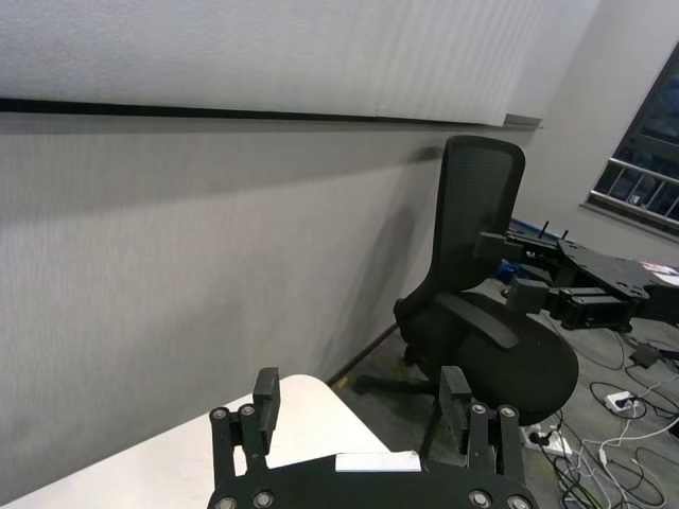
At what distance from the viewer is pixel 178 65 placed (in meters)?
0.440

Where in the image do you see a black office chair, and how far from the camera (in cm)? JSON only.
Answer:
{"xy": [477, 319], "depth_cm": 98.9}

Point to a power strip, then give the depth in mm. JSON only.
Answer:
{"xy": [621, 401], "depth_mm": 1810}

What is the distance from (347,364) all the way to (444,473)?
144.2cm

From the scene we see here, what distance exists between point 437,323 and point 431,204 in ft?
1.475

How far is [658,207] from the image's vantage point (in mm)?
2360

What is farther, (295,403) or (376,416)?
(376,416)

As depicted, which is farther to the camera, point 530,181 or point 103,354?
point 530,181

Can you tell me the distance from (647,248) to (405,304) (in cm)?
203.3

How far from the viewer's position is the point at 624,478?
1.441 meters

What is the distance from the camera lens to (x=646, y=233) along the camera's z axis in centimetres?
238.9

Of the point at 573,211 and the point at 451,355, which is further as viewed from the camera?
the point at 573,211

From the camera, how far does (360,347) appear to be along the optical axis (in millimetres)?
1541

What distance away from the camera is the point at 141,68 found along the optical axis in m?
0.411

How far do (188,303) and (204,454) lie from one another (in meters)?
0.233

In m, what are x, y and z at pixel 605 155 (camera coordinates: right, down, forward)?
(1.549, -0.593, 2.362)

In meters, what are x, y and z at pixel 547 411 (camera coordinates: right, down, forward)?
(0.542, 0.390, 1.050)

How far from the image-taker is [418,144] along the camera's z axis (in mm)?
1067

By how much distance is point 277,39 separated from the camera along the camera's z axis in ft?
1.727
